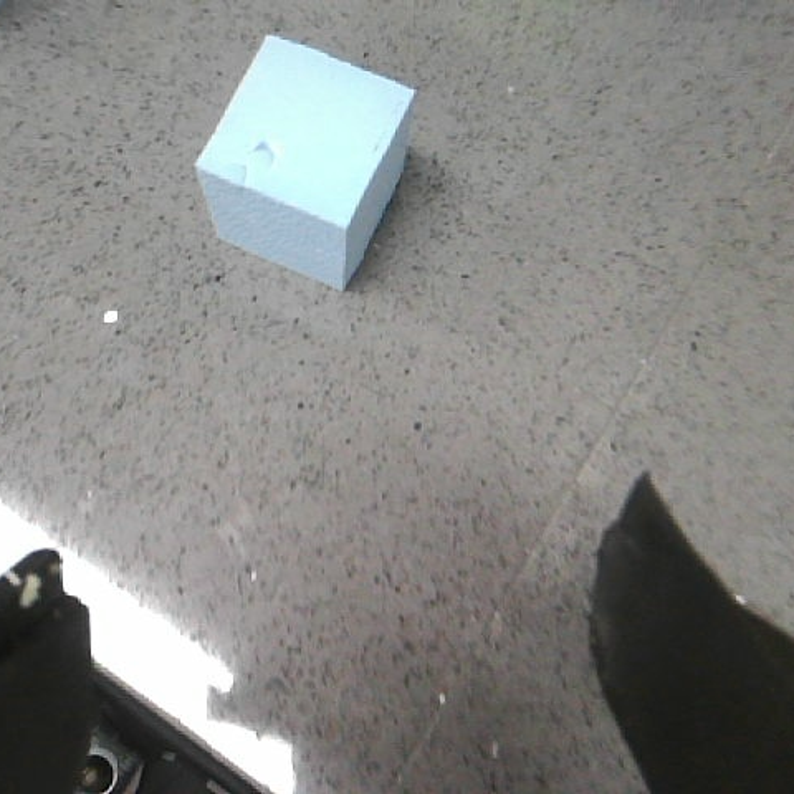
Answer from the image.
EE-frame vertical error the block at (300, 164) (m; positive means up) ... 0.04
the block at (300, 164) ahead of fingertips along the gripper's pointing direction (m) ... 0.20
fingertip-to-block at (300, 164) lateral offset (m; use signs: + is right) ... -0.01
